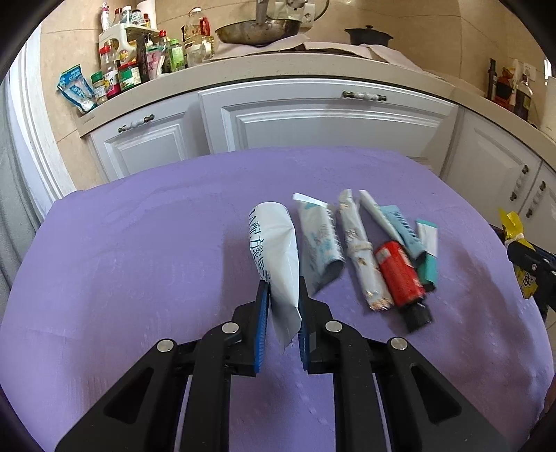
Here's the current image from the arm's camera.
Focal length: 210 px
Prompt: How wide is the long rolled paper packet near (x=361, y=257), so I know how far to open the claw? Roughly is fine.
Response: 2 centimetres

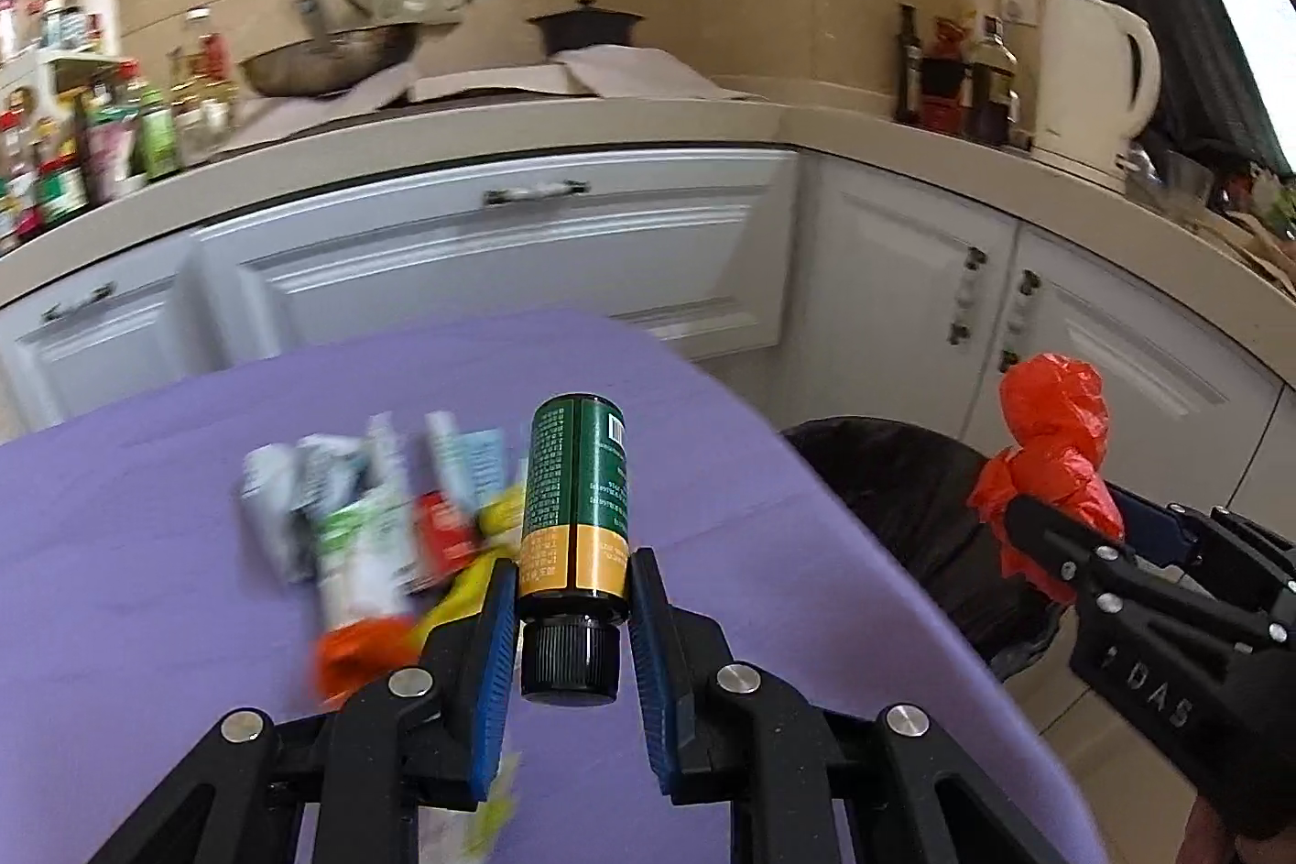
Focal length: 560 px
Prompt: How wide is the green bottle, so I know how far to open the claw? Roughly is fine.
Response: 2 centimetres

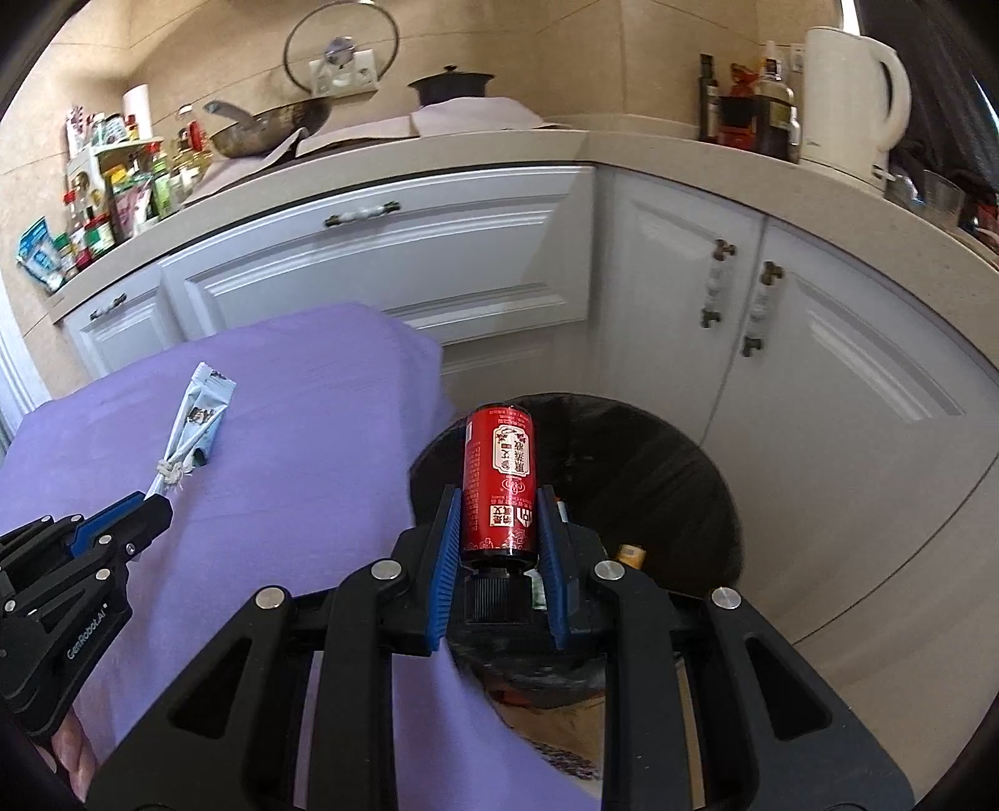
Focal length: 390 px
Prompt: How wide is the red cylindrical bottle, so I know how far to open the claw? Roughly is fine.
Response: 2 centimetres

